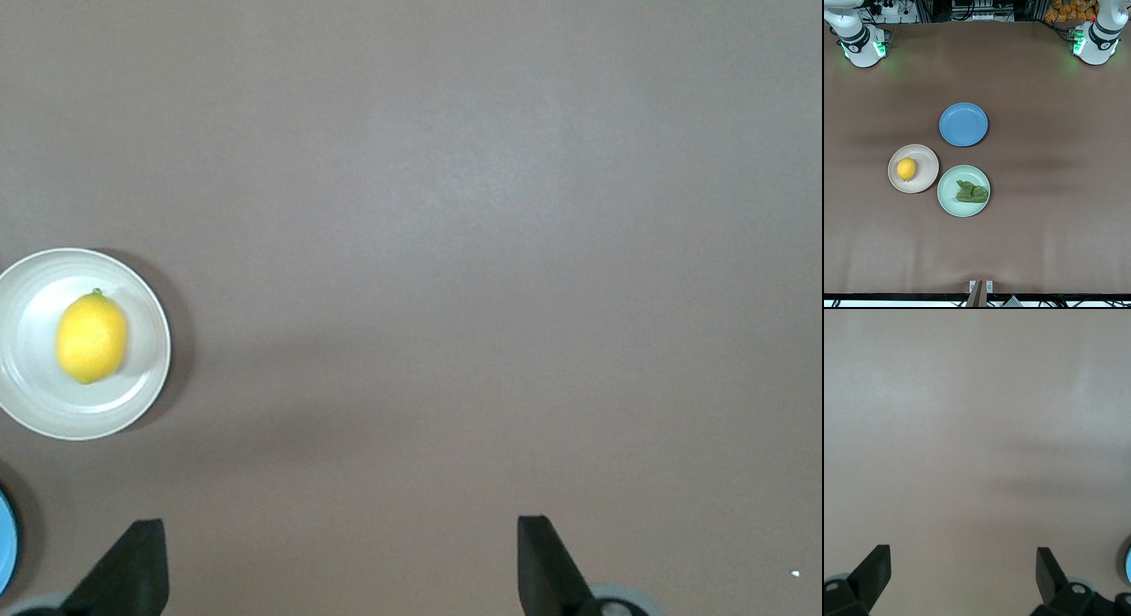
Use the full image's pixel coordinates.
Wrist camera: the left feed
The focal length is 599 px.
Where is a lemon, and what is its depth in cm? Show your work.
Position in the image: (92, 338)
Endpoints: (62, 368), (121, 309)
Size in pixels = sqrt((121 - 62)**2 + (368 - 309)**2) = 83 px
True size ~ 7.7 cm
Distance = focal length * true size / size in pixels = 599 * 7.7 / 83 = 55.6 cm
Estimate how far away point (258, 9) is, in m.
0.594
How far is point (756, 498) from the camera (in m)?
0.657
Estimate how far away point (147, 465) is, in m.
0.642
